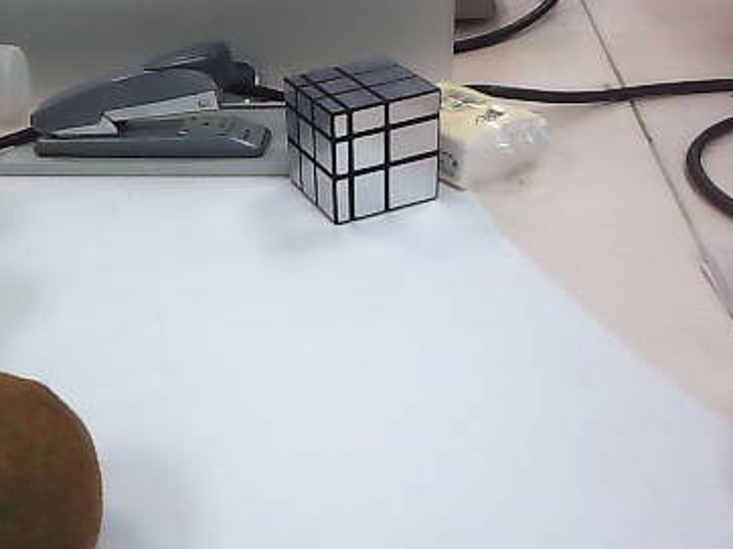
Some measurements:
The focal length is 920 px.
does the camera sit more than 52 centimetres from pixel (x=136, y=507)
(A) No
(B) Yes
A
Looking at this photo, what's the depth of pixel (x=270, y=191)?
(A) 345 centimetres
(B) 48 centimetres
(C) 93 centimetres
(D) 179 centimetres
B
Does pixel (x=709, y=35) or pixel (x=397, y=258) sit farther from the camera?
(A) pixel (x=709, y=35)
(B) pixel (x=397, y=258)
A
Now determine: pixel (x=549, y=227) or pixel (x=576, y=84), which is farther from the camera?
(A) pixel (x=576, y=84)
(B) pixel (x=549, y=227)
A
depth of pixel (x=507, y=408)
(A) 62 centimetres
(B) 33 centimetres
B
